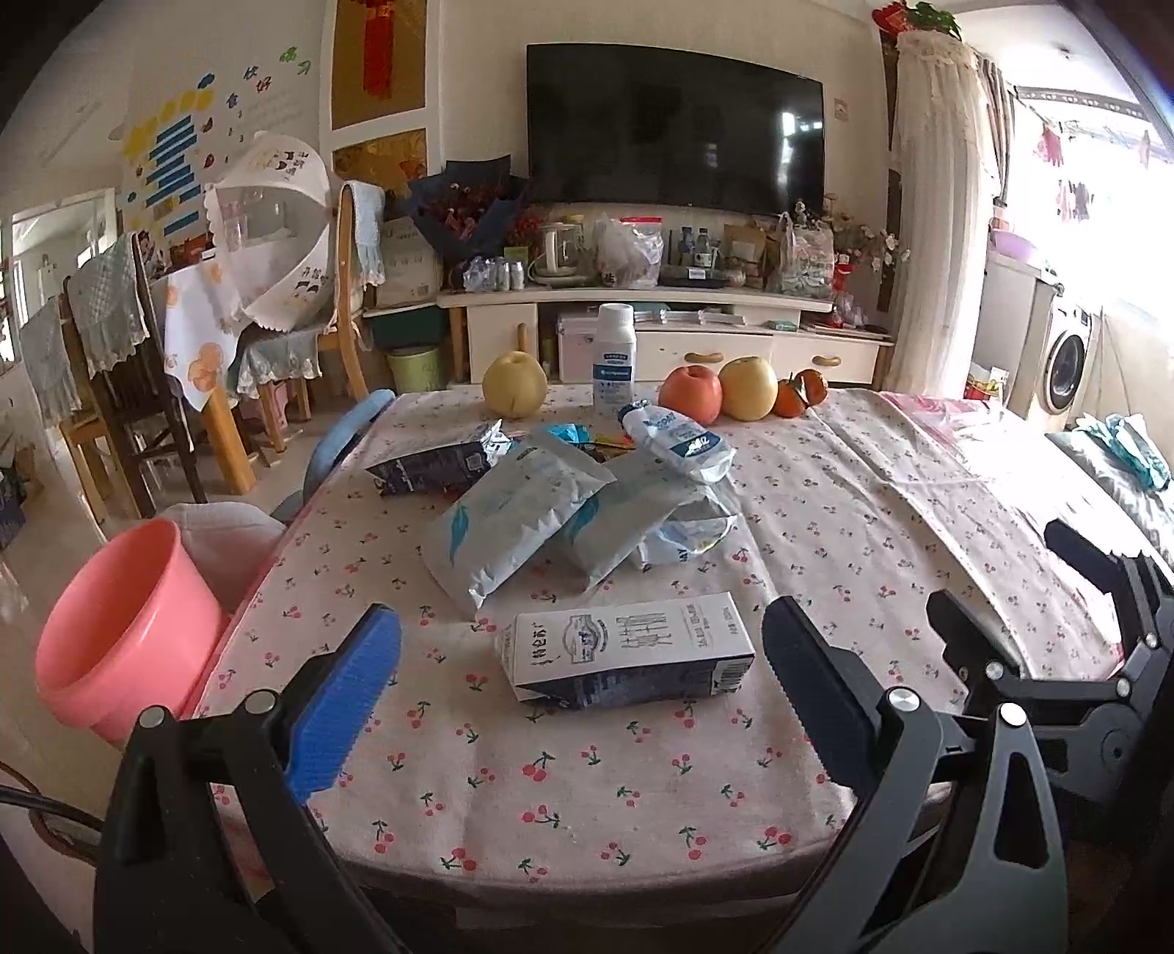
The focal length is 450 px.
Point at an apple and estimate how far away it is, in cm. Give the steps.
Location: (691, 392)
Edges: (666, 378), (721, 403)
Span in pixels = √((721 − 666)² + (403 − 378)²) = 60 px
Actual span ≈ 6.9 cm
Distance = focal length × actual span ÷ span in pixels = 450 × 6.9 ÷ 60 = 51.8 cm
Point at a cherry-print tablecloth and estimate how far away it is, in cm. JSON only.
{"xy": [844, 514], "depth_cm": 36.9}
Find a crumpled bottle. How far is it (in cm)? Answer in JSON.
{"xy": [679, 437], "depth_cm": 32.1}
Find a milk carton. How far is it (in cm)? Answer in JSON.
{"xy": [630, 654], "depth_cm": 22.3}
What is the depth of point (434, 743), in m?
0.20
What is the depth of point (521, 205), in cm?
139.4
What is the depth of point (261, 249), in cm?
102.2
